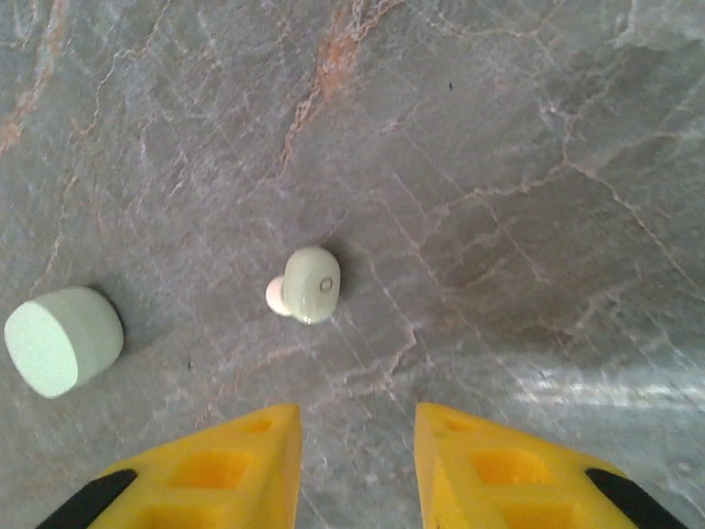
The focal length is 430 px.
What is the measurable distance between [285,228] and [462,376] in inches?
2.60

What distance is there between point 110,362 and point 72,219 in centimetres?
6.3

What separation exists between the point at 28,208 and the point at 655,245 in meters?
0.240

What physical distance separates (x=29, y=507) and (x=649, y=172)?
1.460 ft

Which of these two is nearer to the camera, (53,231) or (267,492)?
(267,492)

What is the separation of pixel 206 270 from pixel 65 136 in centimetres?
8.1

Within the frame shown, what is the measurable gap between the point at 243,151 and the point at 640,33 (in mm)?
100

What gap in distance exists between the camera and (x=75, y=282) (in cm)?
19.6

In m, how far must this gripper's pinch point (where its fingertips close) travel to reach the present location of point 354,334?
0.039

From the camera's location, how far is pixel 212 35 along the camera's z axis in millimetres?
121

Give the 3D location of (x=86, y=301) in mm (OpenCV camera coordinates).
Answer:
(-112, 17, 177)

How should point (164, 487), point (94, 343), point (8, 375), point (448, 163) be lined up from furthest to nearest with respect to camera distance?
point (8, 375) > point (94, 343) > point (448, 163) > point (164, 487)

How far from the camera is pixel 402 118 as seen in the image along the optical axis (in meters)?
0.103

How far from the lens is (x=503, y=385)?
112 millimetres

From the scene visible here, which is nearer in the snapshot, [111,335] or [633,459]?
[633,459]

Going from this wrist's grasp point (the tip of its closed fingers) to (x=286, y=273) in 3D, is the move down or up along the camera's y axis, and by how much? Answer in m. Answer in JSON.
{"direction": "up", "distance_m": 0.032}

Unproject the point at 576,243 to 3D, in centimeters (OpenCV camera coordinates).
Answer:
(4.8, -0.4, 9.4)

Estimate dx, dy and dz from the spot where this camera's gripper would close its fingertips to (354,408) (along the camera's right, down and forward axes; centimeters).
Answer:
(-0.1, 1.3, 4.6)

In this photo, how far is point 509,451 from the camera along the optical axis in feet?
0.230

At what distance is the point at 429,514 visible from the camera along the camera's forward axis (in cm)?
7.9

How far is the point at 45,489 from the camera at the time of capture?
30.1cm

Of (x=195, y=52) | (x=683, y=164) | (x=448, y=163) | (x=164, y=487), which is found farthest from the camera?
(x=195, y=52)

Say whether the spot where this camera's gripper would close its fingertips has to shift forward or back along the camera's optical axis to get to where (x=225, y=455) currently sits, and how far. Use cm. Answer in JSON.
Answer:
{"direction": "back", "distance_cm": 2.3}

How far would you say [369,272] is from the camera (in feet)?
0.397

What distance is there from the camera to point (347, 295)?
5.00 inches

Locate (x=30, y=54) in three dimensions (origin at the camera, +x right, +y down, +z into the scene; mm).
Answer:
(-124, -78, 162)

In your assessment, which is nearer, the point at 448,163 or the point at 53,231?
the point at 448,163
